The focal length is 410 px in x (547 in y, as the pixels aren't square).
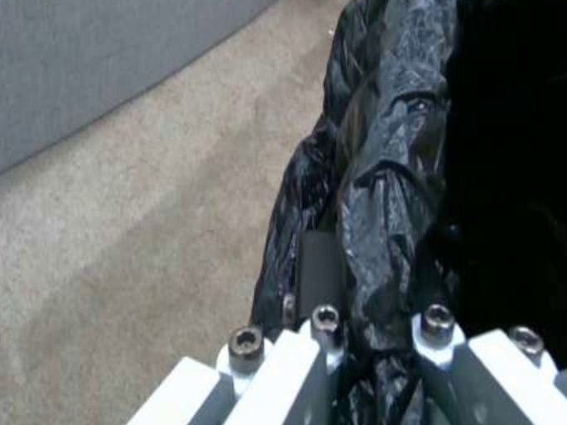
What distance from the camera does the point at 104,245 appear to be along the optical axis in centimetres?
50.0

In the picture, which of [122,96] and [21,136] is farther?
[122,96]

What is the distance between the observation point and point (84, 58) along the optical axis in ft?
1.74

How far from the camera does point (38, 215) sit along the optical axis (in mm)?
499

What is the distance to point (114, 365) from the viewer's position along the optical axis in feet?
1.41

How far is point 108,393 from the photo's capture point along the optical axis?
416 millimetres

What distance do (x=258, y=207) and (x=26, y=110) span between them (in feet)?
0.96

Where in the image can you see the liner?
(386,224)

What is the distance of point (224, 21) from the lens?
2.475 feet

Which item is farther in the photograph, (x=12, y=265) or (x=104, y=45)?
(x=104, y=45)

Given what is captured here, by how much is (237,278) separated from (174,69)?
12.35 inches

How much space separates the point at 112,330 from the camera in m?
0.45

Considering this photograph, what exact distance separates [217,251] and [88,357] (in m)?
0.17

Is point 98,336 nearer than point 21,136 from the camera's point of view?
Yes

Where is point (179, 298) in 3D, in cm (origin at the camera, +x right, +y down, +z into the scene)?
(-12.2, 7.6, 48.9)

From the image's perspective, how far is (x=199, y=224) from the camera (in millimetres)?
550

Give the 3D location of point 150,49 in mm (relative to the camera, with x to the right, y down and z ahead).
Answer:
(-195, -181, 618)

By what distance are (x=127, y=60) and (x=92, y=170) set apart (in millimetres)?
130
